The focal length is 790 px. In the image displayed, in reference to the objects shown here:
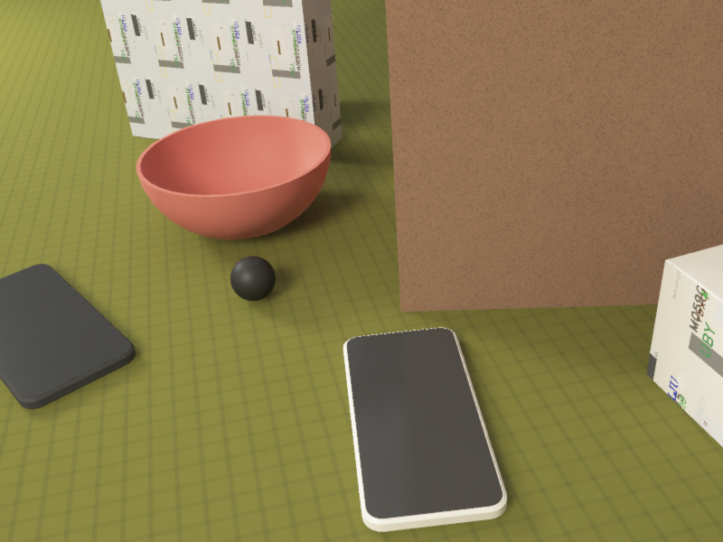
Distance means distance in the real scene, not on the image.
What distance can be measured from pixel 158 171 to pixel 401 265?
0.24 m

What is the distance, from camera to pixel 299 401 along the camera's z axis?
453 millimetres

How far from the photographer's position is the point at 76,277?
58.3 cm

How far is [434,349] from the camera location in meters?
0.47

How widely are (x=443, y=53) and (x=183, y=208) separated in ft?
0.75

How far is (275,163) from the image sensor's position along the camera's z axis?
0.67 m

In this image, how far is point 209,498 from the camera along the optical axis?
397mm

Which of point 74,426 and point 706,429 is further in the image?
point 74,426

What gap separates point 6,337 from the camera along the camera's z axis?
511mm

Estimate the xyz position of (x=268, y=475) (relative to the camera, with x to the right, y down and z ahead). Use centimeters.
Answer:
(-4.8, 10.5, 40.7)

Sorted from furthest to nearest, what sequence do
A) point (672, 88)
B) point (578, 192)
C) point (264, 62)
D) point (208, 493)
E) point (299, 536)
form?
point (264, 62) > point (578, 192) > point (672, 88) > point (208, 493) > point (299, 536)

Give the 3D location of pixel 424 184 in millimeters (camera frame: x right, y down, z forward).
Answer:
(37, -51, 468)

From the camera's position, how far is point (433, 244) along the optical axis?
1.609 ft

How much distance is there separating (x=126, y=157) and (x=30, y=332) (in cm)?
29.1

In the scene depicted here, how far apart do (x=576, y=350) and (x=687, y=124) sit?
144mm

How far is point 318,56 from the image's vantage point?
692 millimetres

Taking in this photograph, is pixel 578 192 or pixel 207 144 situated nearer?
pixel 578 192
